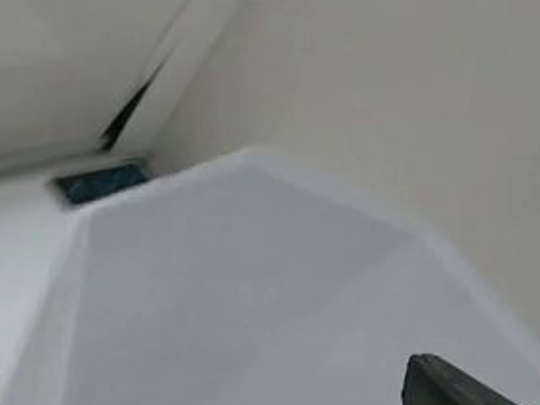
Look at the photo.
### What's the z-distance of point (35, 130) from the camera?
61.5 cm

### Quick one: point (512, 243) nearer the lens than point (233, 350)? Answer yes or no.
no

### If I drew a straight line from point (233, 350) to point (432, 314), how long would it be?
9.3 cm

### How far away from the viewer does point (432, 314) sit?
31.7 cm

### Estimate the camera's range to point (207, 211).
27.5 cm

